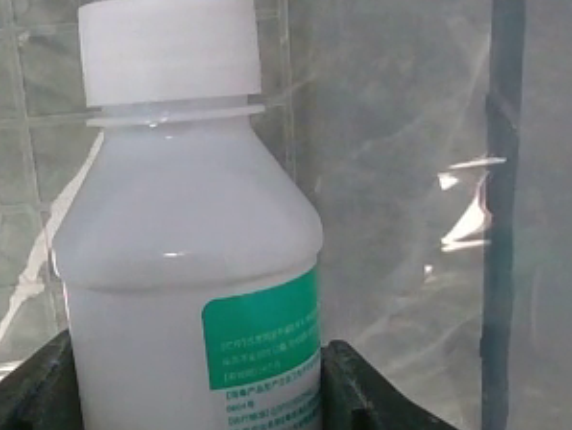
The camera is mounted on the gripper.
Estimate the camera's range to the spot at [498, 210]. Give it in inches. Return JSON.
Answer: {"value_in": 9}
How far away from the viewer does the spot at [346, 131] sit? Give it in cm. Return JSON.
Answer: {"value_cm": 20}
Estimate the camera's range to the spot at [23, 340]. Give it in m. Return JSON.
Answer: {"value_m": 0.20}
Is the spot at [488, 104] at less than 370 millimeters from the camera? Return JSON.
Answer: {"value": true}
